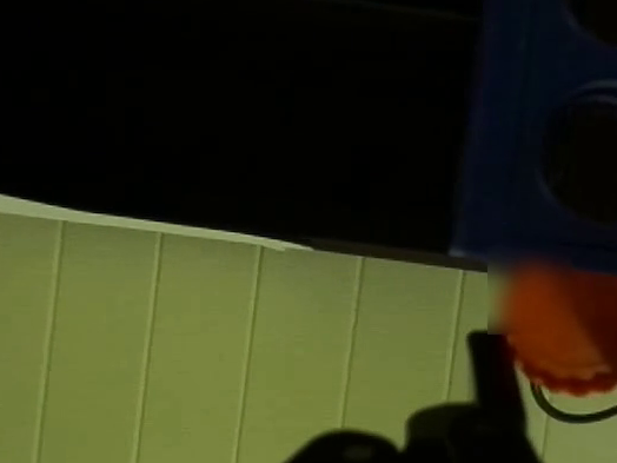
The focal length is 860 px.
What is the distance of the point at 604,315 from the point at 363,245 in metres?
0.27

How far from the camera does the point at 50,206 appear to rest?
41.0cm

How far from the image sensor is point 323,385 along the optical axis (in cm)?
71.7

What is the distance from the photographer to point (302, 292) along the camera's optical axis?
2.370 ft

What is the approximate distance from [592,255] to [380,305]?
1.830 ft

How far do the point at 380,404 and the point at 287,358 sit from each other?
3.41 inches

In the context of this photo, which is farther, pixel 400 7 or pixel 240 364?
pixel 240 364

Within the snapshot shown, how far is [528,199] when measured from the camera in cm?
15.4

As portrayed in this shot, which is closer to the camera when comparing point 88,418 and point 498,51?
point 498,51

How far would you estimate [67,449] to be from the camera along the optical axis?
770 millimetres

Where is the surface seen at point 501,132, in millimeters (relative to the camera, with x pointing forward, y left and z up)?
(156, -35, 18)

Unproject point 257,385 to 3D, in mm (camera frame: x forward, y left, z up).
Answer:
(731, 41, -130)

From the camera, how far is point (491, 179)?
155 millimetres

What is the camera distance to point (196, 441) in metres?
0.74

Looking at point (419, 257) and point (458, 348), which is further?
point (458, 348)

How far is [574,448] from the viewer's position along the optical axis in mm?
658

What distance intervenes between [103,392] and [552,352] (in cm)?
66.2

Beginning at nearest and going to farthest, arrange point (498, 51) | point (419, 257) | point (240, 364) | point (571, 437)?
point (498, 51) < point (419, 257) < point (571, 437) < point (240, 364)

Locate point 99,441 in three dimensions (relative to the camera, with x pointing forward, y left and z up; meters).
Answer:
(0.763, 0.176, -0.180)

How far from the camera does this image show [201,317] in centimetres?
74.3

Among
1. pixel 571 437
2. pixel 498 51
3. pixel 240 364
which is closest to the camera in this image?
pixel 498 51
